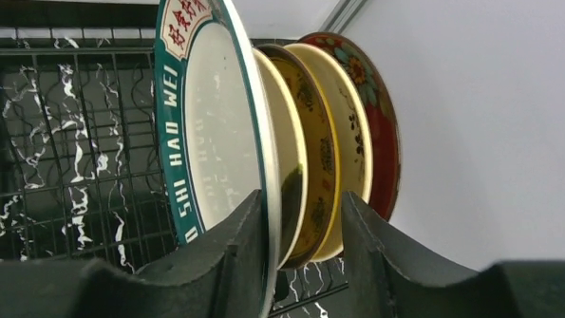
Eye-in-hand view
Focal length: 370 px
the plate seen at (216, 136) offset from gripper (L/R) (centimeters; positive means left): +5.8
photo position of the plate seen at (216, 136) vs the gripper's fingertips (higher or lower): higher
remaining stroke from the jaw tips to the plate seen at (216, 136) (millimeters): 84
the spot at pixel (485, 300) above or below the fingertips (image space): below
